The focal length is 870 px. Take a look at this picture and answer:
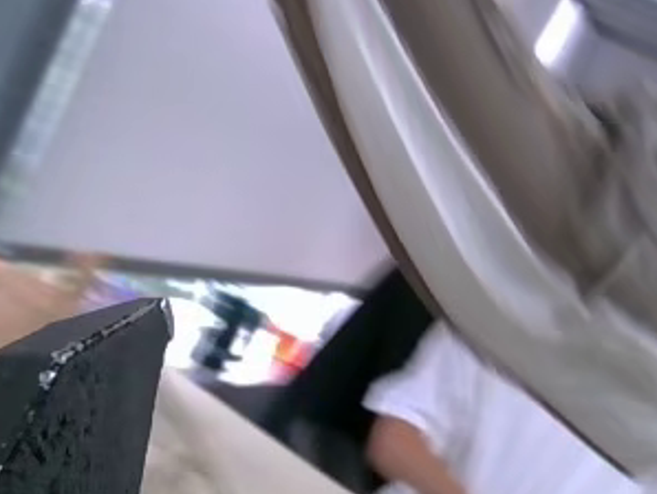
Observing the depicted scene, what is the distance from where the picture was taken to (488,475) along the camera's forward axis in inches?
49.14

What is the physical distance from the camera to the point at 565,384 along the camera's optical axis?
0.962 ft

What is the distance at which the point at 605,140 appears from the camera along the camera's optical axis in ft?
0.978

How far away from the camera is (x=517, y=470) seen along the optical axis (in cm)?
124.6

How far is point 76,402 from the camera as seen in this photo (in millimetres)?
78

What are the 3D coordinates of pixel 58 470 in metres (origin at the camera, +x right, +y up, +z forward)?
(-0.022, -0.019, 0.074)

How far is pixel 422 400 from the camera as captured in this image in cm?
130.1

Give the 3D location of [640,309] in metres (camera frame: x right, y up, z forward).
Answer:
(0.107, -0.022, 0.291)

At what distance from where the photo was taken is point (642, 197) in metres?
0.296

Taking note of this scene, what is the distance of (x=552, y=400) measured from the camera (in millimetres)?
299

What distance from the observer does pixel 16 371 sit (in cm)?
7.6

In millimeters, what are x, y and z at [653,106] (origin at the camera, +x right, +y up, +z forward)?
(120, 52, 313)
